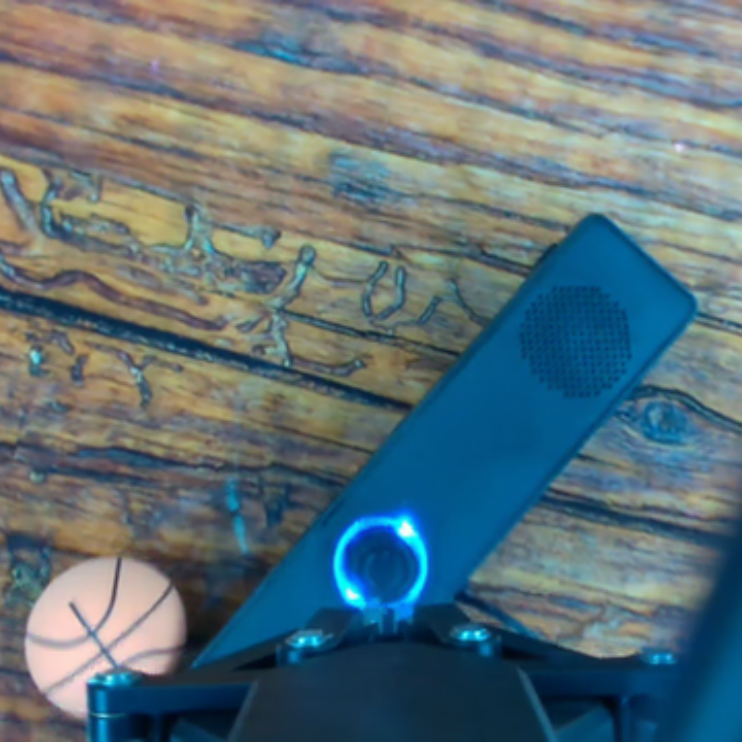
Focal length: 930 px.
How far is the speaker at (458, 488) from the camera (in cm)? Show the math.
True span ≈ 5.7 cm
Edge pixels: (394, 433), (506, 530)
Span in the image = √((506 − 394)² + (530 − 433)²) = 148 px
Depth = focal length × true span / span in the image = 930 × 5.7 / 148 = 35.8 cm
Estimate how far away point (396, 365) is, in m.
0.410
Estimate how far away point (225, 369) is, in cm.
40.2
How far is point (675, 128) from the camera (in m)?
0.418
